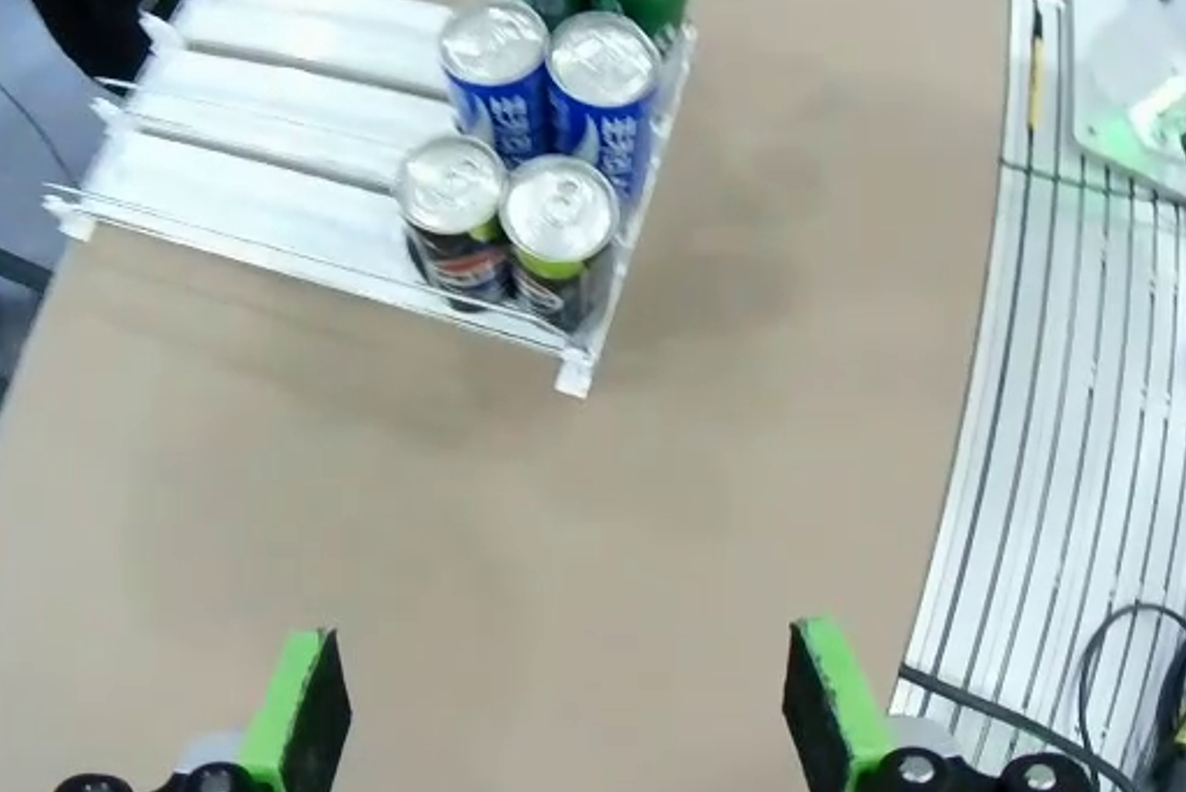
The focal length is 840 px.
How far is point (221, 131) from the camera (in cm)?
52.4
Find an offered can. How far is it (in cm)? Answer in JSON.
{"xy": [495, 42], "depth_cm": 37.7}
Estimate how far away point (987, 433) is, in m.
0.61
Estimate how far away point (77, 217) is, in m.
0.50
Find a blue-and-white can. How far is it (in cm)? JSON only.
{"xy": [602, 59], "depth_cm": 37.2}
